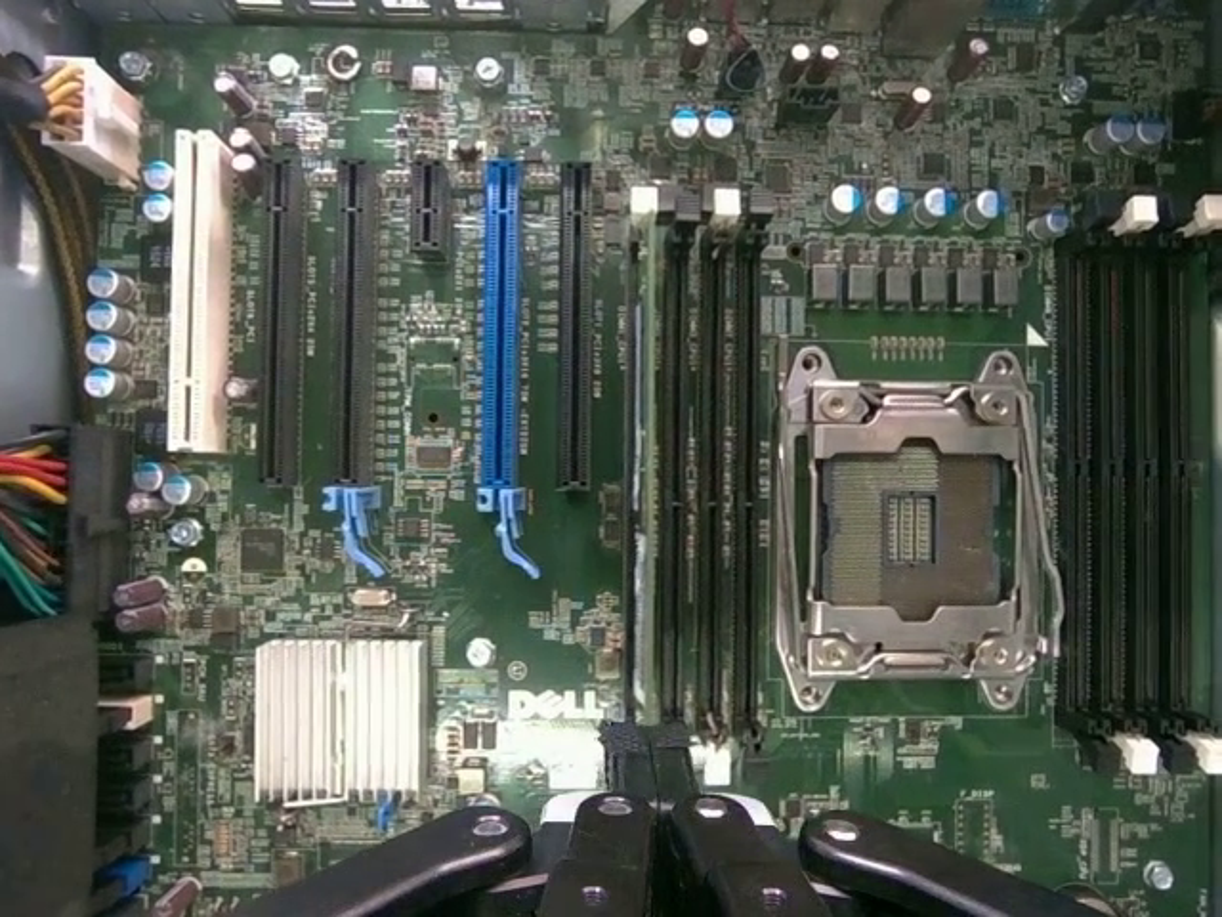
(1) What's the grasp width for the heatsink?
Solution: roughly 0.046 meters
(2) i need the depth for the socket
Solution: roughly 0.215 meters
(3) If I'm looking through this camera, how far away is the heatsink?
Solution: roughly 0.202 meters
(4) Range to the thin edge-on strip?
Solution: roughly 0.213 meters
